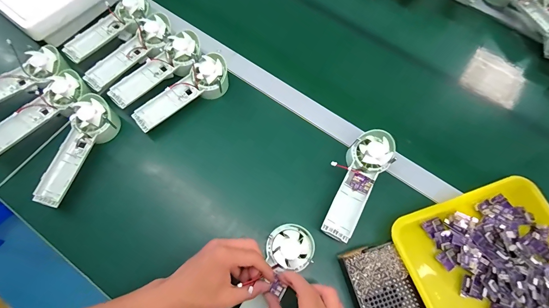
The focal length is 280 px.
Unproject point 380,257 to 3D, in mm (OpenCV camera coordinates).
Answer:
(150, 148, 405)

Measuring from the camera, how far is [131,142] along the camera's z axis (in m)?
0.46

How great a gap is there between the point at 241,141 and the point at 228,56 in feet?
0.55

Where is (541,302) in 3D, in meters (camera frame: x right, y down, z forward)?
(0.362, 0.203, 0.398)

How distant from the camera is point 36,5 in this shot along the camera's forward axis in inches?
18.21

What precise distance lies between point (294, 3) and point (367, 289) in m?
0.81

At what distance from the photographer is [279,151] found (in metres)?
0.53

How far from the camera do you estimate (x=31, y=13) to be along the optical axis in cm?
45.6

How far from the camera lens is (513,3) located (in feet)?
1.96

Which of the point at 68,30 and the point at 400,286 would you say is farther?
the point at 68,30

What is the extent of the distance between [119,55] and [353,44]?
0.73 m

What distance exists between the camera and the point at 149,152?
1.512 feet

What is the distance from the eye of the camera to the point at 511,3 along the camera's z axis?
1.969 ft

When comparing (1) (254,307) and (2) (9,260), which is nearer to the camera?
(1) (254,307)

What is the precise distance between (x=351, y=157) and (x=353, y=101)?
2.161ft

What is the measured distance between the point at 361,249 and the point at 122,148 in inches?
15.90

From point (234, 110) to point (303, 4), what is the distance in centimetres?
54.6

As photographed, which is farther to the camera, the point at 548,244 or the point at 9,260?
the point at 9,260

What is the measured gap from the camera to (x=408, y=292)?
1.296 feet

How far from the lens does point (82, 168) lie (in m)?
0.41

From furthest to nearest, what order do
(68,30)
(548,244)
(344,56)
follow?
(344,56), (68,30), (548,244)

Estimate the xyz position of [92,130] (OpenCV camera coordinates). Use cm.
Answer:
(-28.7, -3.7, 42.9)

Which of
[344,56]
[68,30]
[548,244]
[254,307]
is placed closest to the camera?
[254,307]
